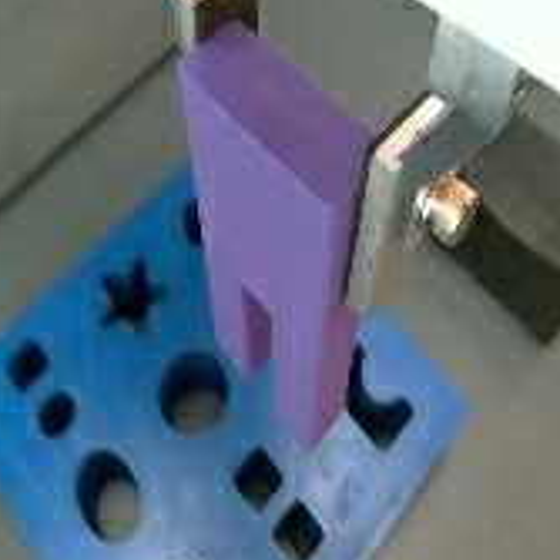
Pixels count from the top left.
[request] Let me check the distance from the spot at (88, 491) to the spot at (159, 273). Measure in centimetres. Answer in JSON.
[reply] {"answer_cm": 11.3}
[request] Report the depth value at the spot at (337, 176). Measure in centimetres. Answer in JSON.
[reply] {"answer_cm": 12.4}
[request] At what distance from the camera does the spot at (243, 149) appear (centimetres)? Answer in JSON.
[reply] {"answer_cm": 13.7}
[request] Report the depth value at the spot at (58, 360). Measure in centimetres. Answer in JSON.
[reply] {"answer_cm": 32.0}
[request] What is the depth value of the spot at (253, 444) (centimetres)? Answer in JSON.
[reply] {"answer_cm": 30.7}
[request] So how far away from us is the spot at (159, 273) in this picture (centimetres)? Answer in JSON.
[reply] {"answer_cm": 34.8}
